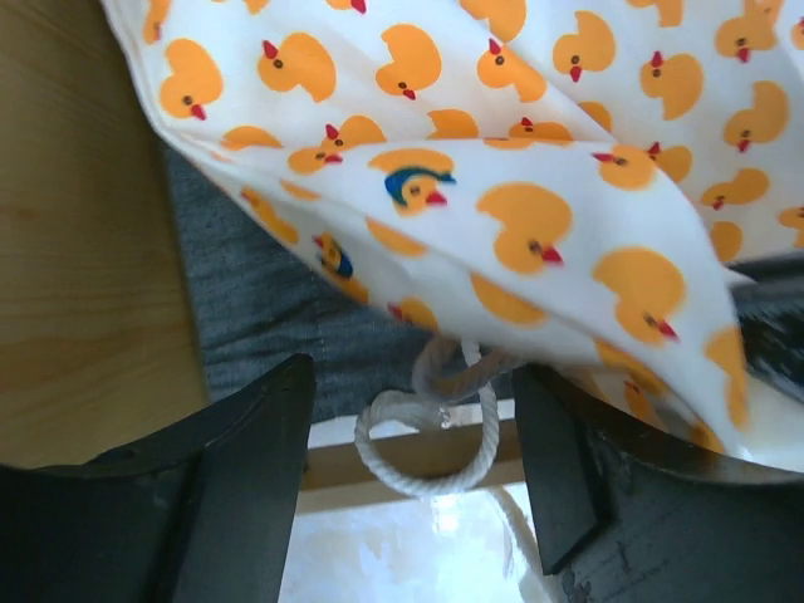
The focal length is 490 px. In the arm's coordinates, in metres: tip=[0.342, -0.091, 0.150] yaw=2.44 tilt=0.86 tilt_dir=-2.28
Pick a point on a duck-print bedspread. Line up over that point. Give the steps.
Duck-print bedspread: pixel (534, 179)
Spot straight below the gripper: (412, 345)
Error right in the image ≈ 0.021 m
Error up in the image ≈ 0.040 m
Image right, in the arm's axes = (cos(yaw), sin(yaw)) = (cos(2.44), sin(2.44)) = (-0.764, 0.645)
Image up, in the arm's axes = (-sin(yaw), cos(yaw)) = (-0.645, -0.764)
Move = error right × image right + error up × image up = 0.021 × (-0.764, 0.645) + 0.040 × (-0.645, -0.764) = (-0.042, -0.017) m
Target = tip + move = (0.342, -0.091) + (-0.042, -0.017) = (0.300, -0.108) m
Distance to move = √((-0.042)² + (-0.017)²) = 0.045 m
Already lined up (within 0.02 m)? 0.045 ≥ 0.02, so no
